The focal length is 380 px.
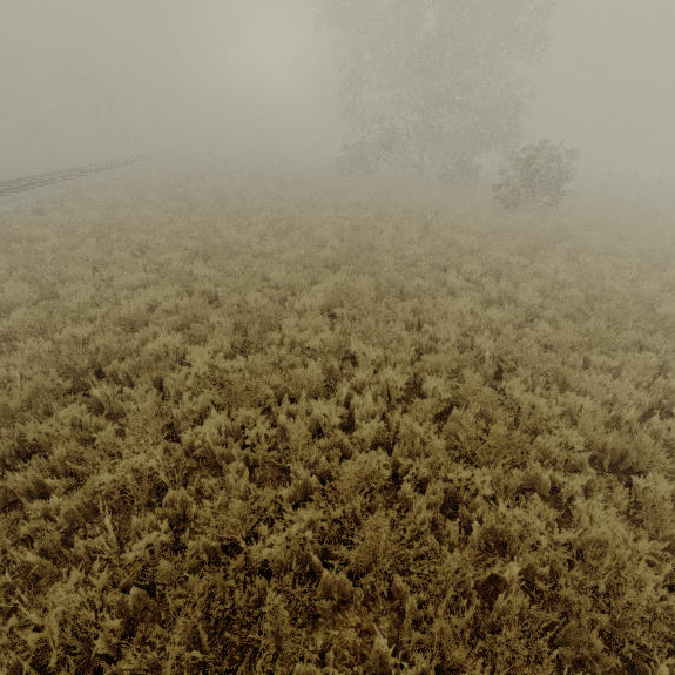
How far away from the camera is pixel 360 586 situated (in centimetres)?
335

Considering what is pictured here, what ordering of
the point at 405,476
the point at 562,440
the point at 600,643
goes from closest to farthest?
the point at 600,643
the point at 405,476
the point at 562,440

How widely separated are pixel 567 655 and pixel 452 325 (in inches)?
191

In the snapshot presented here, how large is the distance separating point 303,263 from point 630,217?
53.3ft

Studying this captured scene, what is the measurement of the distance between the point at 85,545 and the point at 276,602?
6.84 feet

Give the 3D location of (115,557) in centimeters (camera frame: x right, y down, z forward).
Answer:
(-205, 203, 347)

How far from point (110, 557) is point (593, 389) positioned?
617 centimetres

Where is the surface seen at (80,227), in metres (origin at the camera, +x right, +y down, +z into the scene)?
(-9.10, -3.91, 13.35)

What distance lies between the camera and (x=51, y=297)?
326 inches

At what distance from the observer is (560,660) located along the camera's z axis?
9.53 ft

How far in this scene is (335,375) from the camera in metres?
6.09

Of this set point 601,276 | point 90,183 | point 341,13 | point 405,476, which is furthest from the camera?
point 341,13

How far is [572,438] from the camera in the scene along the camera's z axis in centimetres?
462

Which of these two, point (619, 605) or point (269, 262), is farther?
point (269, 262)

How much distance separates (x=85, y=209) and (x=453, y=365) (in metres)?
16.7

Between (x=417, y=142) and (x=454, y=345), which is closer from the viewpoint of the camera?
(x=454, y=345)

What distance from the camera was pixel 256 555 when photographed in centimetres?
327

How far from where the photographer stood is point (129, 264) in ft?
31.6

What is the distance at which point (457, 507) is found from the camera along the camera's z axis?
4.08m

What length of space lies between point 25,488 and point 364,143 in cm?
3469

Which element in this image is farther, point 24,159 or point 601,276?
point 24,159
